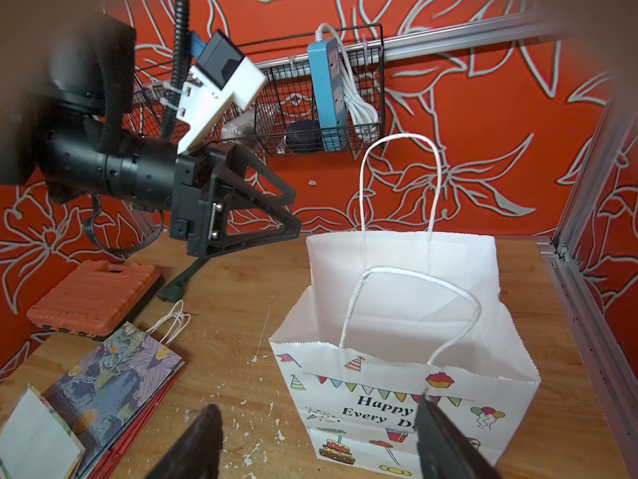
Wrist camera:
What's the horizontal offset of the bag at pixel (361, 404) from the tool tip in this view?
=> 0.038 m right
Say the depth of the bag.
=> 0.278 m
